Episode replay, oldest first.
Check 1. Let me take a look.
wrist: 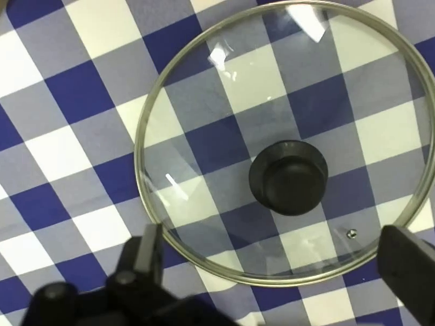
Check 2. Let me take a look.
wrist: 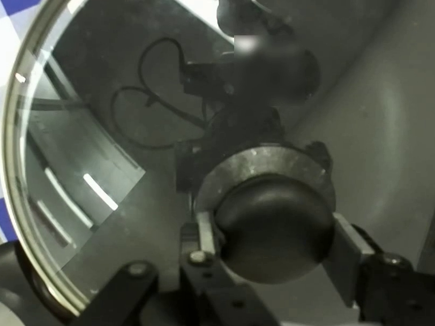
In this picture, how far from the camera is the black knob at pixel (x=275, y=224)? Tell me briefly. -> It's 0.150 metres away.
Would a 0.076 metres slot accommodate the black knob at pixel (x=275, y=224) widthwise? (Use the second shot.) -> yes
